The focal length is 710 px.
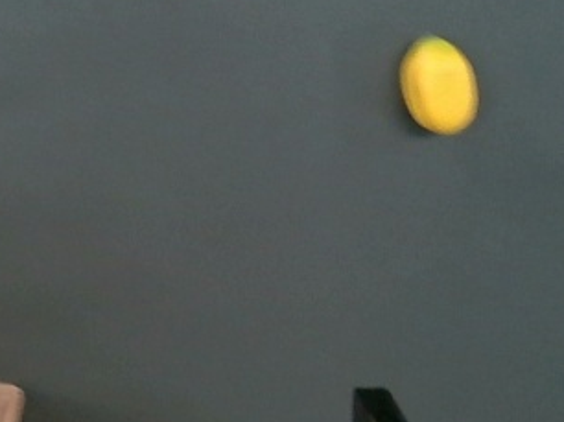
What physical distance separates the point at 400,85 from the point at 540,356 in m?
0.326

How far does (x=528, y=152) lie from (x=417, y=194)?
0.113 metres

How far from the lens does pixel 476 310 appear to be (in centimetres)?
74.6

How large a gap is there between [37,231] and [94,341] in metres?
0.121

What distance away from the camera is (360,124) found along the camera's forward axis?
2.170 ft

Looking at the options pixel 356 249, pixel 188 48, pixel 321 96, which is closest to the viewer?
pixel 188 48

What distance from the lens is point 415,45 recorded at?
650 mm

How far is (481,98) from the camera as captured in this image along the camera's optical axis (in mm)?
681

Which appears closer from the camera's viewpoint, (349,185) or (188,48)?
(188,48)

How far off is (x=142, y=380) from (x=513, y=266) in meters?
0.379

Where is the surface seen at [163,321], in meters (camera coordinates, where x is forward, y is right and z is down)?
(0.673, -0.114, 0.104)

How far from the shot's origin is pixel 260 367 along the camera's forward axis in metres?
0.710

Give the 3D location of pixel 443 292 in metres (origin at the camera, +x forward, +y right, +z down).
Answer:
(0.731, 0.154, 0.078)

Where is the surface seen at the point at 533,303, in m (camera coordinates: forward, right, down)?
(0.758, 0.247, 0.090)

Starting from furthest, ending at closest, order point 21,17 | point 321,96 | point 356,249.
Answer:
point 356,249 > point 321,96 > point 21,17

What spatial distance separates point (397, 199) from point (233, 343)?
0.208 m

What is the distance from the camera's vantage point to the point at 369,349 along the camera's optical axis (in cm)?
73.2

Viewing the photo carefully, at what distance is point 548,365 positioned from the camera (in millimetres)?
784

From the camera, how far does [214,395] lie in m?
0.707

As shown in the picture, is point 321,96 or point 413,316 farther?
point 413,316

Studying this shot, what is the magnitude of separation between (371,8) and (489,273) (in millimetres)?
289

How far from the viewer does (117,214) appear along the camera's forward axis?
63.2cm
